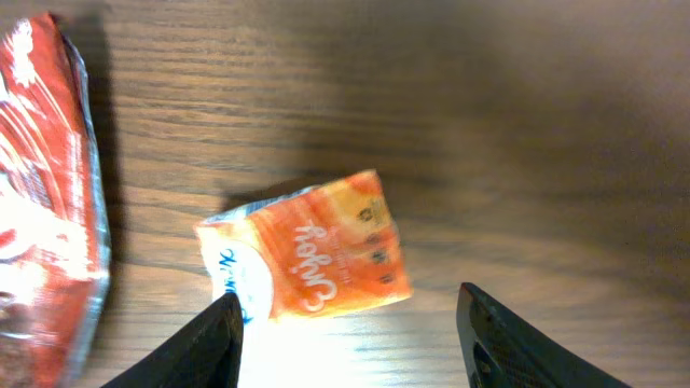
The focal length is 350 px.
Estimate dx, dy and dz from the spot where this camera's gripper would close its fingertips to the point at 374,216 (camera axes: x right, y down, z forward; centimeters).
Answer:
(1.2, -2.6, 3.5)

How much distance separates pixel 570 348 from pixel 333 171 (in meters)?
0.135

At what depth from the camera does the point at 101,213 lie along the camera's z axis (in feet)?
0.479

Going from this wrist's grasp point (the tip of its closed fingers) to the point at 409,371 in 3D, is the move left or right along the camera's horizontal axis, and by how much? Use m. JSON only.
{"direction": "right", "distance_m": 0.030}

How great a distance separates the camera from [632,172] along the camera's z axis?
166mm

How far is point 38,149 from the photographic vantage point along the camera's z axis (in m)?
0.135

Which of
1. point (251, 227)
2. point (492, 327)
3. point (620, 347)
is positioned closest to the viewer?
point (492, 327)

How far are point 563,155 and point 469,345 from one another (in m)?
0.125

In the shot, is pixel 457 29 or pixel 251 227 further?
pixel 457 29

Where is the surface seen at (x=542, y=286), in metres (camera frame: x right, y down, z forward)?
(0.092, 0.043, 0.160)

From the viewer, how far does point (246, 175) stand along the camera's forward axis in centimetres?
16.3

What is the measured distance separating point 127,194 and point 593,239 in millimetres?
218

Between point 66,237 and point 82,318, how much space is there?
0.107 feet

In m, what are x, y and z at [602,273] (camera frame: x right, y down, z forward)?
(0.121, 0.037, 0.161)

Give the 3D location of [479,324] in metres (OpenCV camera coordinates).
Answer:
(0.030, 0.029, 0.077)

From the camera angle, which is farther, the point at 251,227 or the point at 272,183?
the point at 272,183

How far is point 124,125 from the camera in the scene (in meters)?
0.164

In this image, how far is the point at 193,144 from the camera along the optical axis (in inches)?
6.45

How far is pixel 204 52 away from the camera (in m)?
0.169

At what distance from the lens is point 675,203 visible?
0.165m

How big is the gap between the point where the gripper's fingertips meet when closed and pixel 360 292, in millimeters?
32

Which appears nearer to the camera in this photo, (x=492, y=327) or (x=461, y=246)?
(x=492, y=327)

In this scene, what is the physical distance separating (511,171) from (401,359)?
0.100 metres

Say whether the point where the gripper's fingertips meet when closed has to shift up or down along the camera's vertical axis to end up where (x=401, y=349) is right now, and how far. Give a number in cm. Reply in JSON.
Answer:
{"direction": "down", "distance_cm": 3.5}

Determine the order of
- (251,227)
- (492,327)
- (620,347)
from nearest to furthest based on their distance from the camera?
1. (492,327)
2. (251,227)
3. (620,347)

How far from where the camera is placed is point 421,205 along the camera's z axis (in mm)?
163

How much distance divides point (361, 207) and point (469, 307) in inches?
2.20
